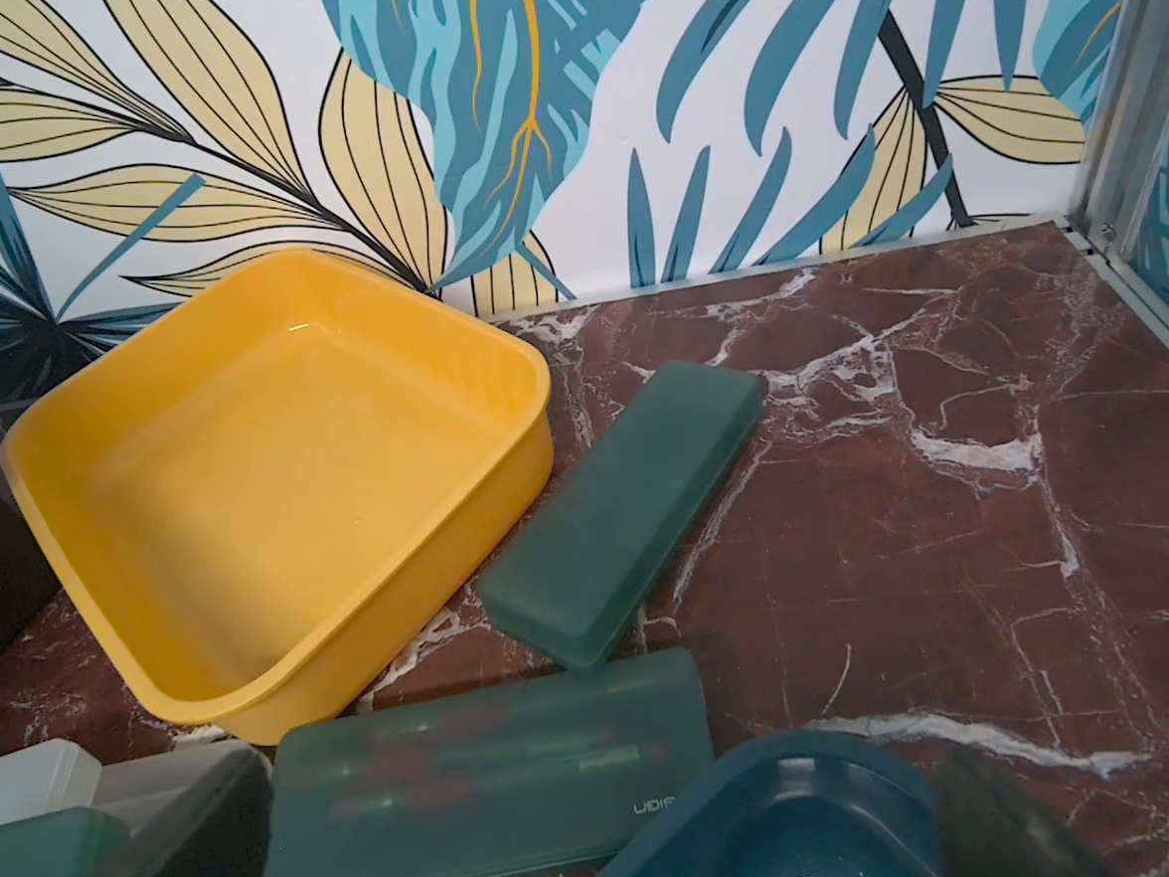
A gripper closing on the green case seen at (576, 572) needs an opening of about 6.8 cm.
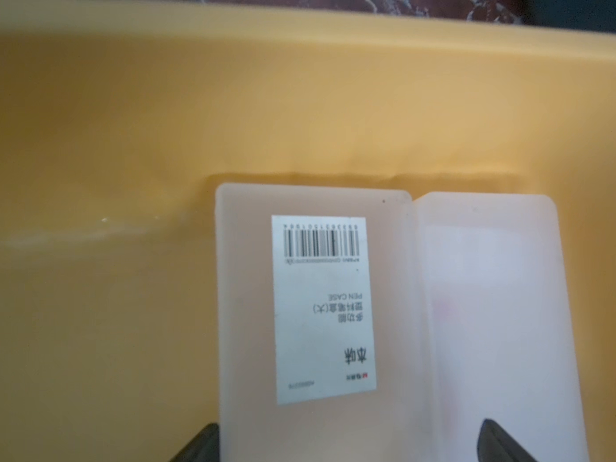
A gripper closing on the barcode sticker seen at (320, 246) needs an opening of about 3.2 cm.
